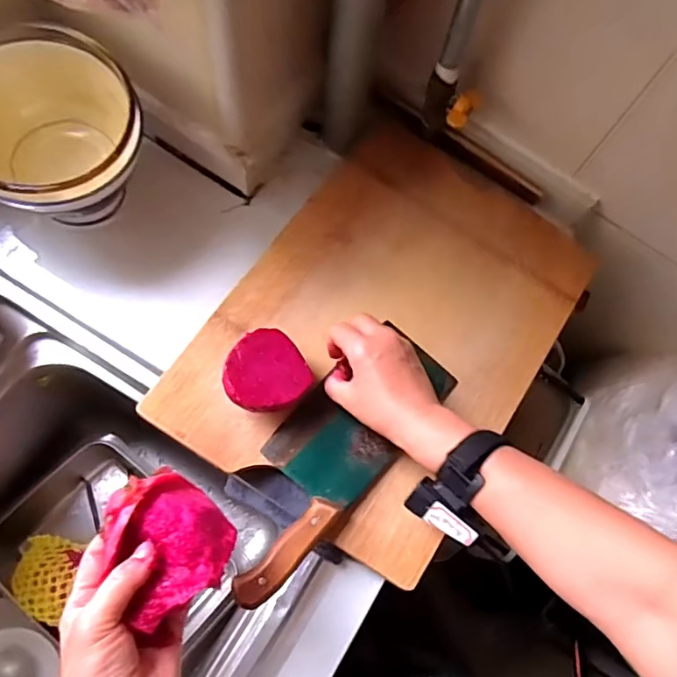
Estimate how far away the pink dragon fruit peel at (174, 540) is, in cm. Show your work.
Opposite edges: (125, 626), (230, 522)
Physical size ~ 10.6 cm
Size in the image = sqrt((230 - 125)**2 + (626 - 522)**2) = 148 px
Focal length ~ 520 px
Distance from the camera = focal length * physical size / size in the image = 520 * 10.6 / 148 = 37.2 cm
